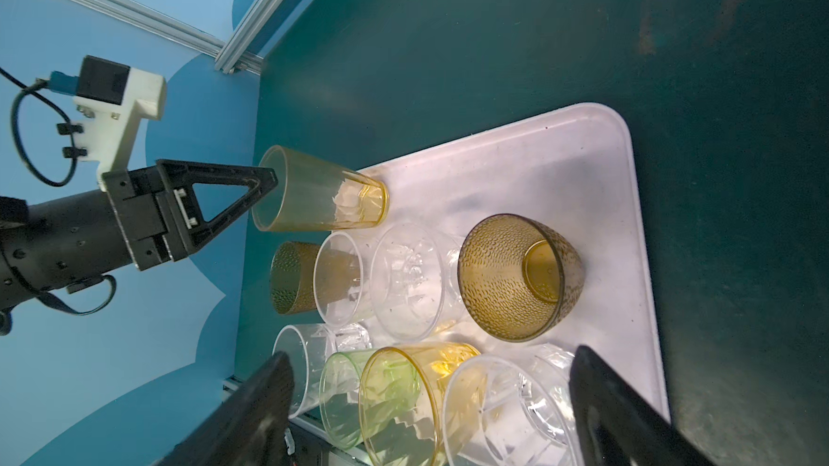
Distance from the end of the fingers to the tray at pixel 548,168, please.
21.9cm
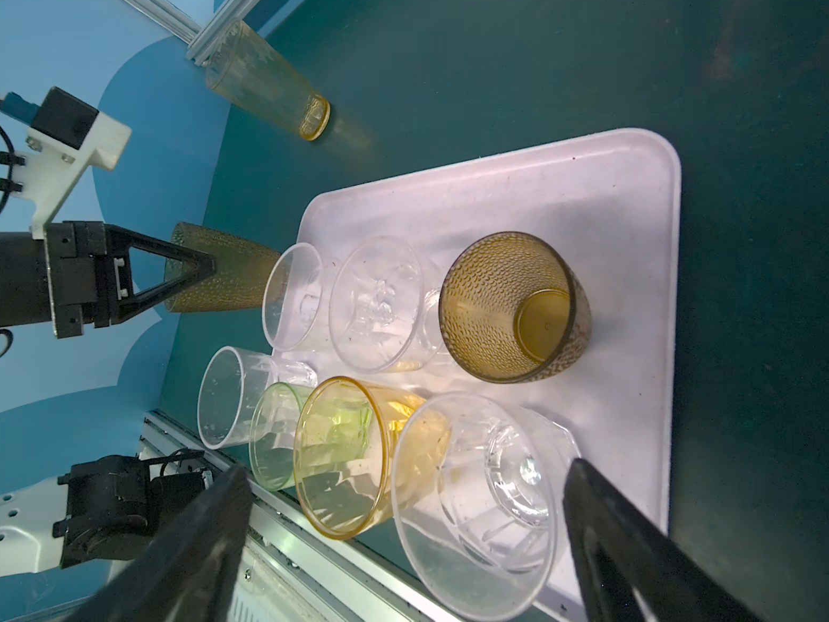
Distance from the end of the fingers to the tray at pixel 588,191, please.
22.6cm
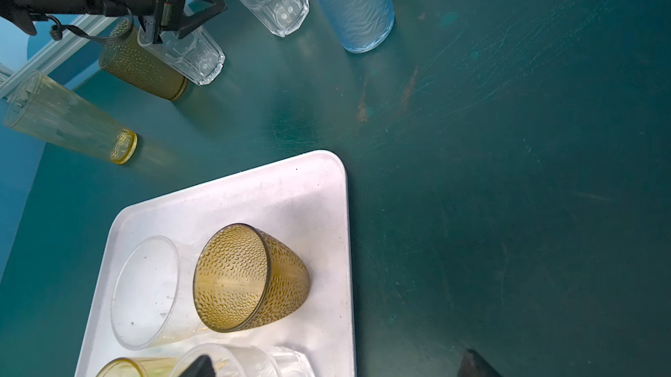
Distance from the end of the fingers to the amber tumbler at pixel 250,275, please.
19.0cm
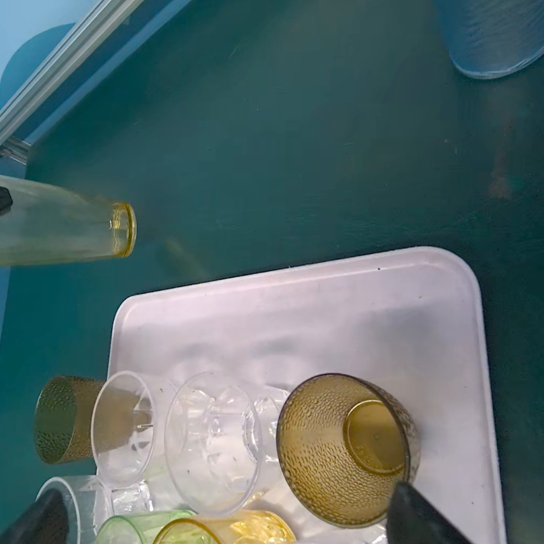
Distance from the end of the fingers to the tray at pixel 379,318, please.
21.9cm
